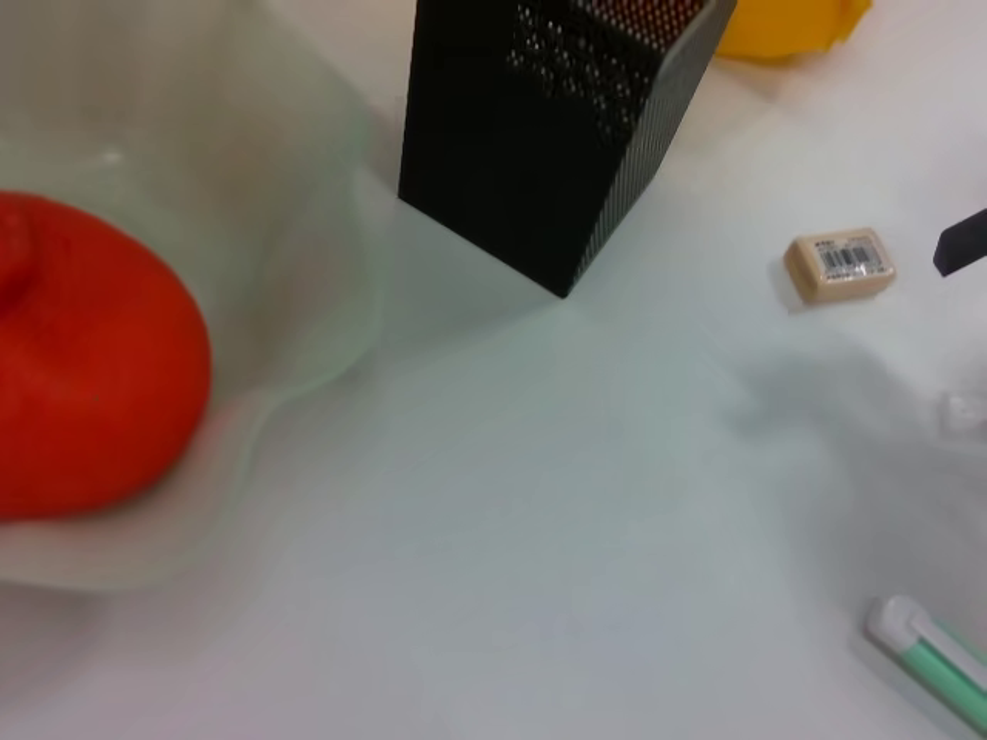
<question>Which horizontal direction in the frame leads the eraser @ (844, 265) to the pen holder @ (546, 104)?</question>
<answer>left</answer>
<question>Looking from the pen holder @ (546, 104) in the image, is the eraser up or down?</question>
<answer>down</answer>
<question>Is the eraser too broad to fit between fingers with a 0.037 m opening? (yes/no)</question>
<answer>No</answer>
